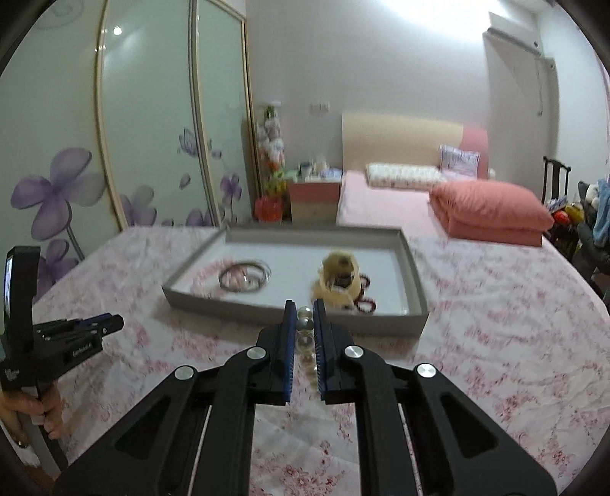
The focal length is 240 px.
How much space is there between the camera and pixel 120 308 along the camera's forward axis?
10.83 inches

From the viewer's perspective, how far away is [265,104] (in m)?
1.878

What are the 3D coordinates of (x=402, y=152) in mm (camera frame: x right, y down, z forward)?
(874, -862, 1865)

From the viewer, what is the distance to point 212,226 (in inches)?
65.97

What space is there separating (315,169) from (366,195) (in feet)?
2.228

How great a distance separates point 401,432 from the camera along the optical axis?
0.126 ft

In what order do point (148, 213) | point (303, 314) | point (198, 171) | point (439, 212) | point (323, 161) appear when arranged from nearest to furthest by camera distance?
point (303, 314), point (148, 213), point (439, 212), point (198, 171), point (323, 161)

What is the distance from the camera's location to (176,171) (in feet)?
4.021

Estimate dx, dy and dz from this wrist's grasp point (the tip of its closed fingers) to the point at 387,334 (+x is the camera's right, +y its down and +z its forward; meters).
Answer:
(0.085, 0.054, 0.095)

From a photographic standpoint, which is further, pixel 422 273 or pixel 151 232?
pixel 151 232

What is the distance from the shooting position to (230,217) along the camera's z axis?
187.4 centimetres

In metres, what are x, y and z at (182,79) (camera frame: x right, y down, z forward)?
(-0.786, -1.079, 1.070)

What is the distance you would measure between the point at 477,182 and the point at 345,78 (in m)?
1.470

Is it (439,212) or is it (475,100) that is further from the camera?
(475,100)

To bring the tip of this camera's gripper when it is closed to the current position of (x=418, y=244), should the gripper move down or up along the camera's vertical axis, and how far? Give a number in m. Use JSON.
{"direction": "up", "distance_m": 0.043}

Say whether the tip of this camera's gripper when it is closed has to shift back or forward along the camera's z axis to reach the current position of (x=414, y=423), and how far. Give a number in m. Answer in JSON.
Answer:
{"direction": "back", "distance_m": 0.082}

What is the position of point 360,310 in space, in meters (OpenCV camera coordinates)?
(0.064, 0.072, 0.261)

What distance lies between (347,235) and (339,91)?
1975 millimetres

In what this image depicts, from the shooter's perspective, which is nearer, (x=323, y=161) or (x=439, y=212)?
(x=439, y=212)

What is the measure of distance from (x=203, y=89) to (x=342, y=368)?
181.9 centimetres

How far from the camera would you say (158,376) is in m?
0.186

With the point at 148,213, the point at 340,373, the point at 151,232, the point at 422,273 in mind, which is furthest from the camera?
the point at 148,213

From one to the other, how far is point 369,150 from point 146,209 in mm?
1805

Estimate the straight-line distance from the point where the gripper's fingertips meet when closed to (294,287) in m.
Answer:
0.185

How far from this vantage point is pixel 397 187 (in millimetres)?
1627

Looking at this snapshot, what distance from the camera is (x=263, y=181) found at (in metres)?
2.180

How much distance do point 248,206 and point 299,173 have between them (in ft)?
1.900
